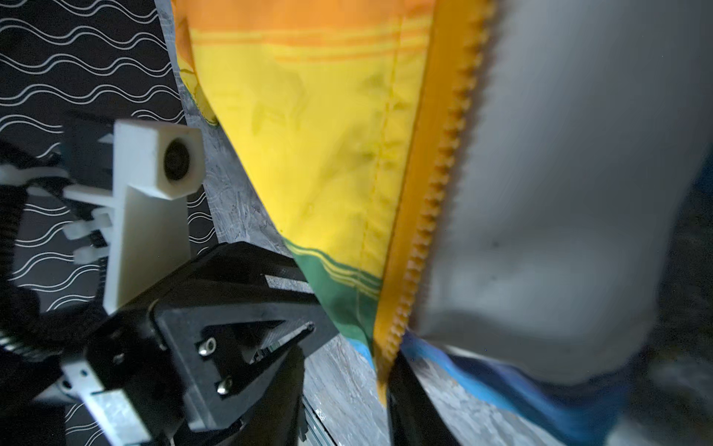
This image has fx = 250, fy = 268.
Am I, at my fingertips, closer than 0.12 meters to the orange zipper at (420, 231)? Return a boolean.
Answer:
true
